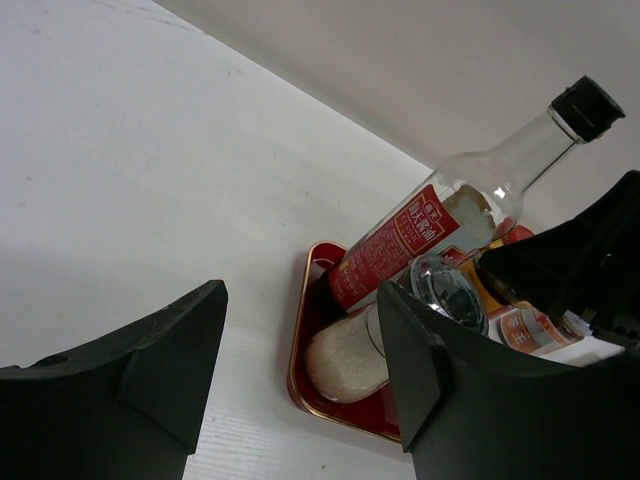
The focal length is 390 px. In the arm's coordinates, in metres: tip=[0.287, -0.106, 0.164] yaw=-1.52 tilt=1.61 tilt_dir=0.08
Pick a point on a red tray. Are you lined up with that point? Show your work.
Red tray: at (372, 415)
Spot straight below the gripper: (175, 408)
Gap right in the image: about 0.155 m
Gap up in the image: about 0.021 m
Image right, in the arm's axes = (cos(yaw), sin(yaw)) = (cos(-1.52), sin(-1.52)) = (0.051, -0.999)
Image up, in the arm's axes = (-sin(yaw), cos(yaw)) = (0.999, 0.051)
Move = gap right * image right + gap up * image up = 0.155 * (0.051, -0.999) + 0.021 * (0.999, 0.051) = (0.029, -0.154) m
New position = tip + move = (0.287, -0.106) + (0.029, -0.154) = (0.316, -0.260) m
Length of the move = sqrt(0.029^2 + (-0.154)^2) = 0.157 m
Lined up (within 0.02 m)? 0.157 >= 0.02, so no
